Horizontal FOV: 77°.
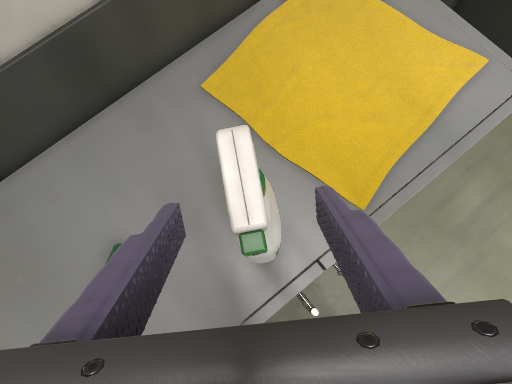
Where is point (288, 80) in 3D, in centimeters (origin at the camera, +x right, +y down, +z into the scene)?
(5.3, -18.0, 52.2)

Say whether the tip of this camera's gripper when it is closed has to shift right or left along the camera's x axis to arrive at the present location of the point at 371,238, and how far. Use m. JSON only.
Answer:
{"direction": "right", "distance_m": 0.051}

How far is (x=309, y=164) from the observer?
483 mm

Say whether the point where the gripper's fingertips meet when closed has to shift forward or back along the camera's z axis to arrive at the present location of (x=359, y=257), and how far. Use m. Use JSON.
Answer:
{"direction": "back", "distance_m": 0.089}

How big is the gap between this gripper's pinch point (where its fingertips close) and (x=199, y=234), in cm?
27.8

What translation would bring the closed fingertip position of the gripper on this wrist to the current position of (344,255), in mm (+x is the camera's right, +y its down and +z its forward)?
(43, 15, -66)

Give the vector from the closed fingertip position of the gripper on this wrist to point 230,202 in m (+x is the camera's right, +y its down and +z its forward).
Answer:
(-0.012, -0.006, -0.005)

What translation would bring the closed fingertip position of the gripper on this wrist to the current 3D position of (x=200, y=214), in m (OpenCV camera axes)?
(-0.078, 0.020, 0.270)

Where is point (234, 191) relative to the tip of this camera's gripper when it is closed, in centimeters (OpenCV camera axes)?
(-0.9, -1.3, -0.3)

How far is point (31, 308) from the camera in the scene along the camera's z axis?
45.7cm

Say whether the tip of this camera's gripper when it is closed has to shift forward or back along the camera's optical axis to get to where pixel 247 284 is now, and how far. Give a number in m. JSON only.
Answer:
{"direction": "forward", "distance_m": 0.241}

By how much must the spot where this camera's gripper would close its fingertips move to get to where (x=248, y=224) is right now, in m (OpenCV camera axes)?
(0.000, 0.007, -0.012)

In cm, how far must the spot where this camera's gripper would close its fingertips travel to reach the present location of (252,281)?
26.6

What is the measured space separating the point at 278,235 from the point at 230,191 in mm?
157

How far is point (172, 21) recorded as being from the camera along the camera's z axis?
487 millimetres

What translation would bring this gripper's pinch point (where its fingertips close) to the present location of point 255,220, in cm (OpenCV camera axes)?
(0.4, 0.5, -0.9)

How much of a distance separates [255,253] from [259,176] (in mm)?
57

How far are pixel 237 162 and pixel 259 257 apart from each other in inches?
6.72

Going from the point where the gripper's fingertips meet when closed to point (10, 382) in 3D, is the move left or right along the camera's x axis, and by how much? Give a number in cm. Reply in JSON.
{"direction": "left", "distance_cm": 4.7}

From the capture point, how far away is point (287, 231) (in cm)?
46.5
